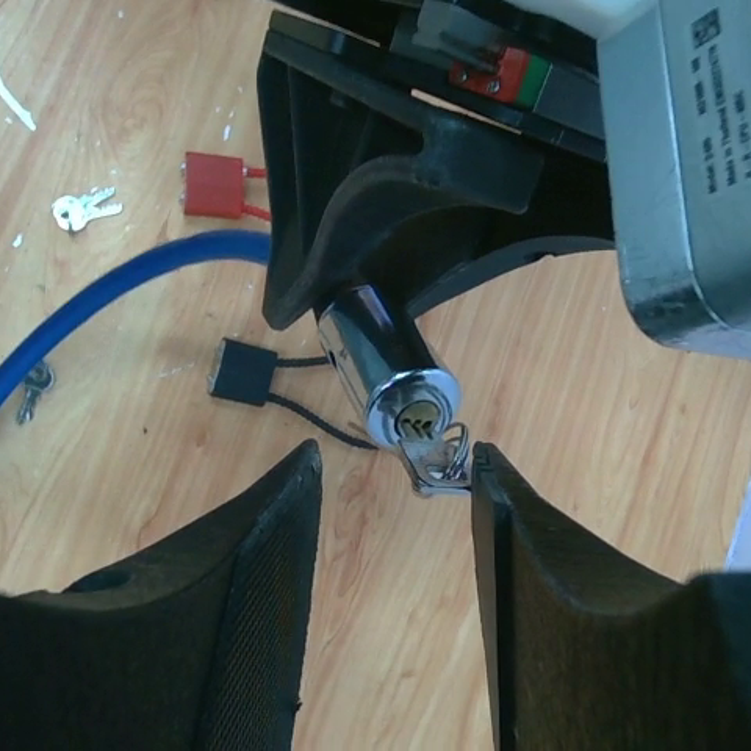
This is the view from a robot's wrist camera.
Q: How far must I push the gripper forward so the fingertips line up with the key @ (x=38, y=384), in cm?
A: 13.9 cm
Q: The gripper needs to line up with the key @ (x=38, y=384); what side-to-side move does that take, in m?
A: left by 0.197 m
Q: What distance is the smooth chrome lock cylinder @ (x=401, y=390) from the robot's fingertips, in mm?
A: 17 mm
